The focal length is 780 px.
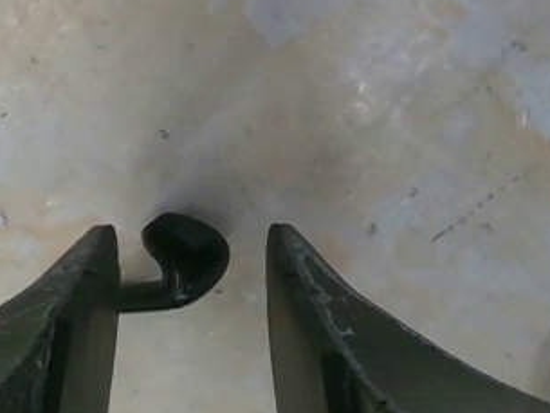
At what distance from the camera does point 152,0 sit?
0.145 meters

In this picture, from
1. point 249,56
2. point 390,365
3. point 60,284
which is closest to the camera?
point 390,365

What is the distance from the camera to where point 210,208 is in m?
0.164

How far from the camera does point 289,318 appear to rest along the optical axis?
101 mm

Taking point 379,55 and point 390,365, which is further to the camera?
point 379,55

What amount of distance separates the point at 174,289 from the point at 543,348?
84mm

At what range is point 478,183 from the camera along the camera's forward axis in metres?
0.164

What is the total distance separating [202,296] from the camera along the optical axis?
0.173m

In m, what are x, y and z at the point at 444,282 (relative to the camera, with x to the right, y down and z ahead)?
(0.036, 0.016, 0.174)

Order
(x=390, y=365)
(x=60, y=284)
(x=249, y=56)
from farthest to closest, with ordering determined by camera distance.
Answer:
(x=249, y=56)
(x=60, y=284)
(x=390, y=365)

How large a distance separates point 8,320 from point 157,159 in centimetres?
6.9

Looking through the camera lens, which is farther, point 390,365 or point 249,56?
point 249,56

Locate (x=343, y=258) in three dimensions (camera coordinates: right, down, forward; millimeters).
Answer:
(14, 11, 170)

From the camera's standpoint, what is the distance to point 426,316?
17.7 centimetres

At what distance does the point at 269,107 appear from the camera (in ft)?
0.509

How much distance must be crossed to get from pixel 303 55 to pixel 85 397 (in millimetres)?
81

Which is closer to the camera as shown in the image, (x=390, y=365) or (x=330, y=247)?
(x=390, y=365)

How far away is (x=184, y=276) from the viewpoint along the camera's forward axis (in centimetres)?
16.2

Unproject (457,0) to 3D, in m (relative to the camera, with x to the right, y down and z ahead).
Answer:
(0.034, -0.039, 0.148)

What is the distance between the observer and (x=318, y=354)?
0.090m

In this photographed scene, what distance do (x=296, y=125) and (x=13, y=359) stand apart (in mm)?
87

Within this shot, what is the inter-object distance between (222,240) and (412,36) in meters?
0.056
